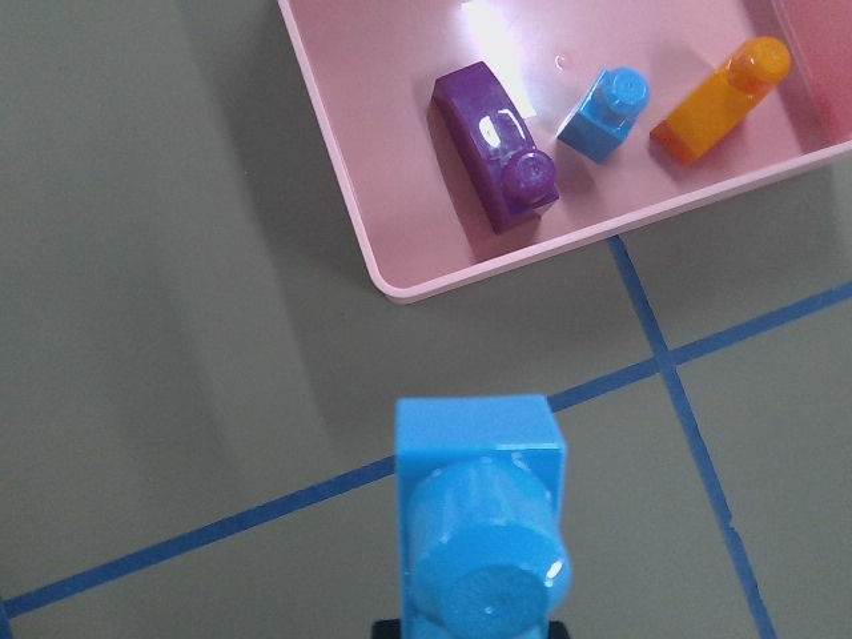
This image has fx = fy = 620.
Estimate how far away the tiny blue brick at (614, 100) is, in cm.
36.8
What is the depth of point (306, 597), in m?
0.34
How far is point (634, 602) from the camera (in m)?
0.36
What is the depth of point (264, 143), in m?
0.37
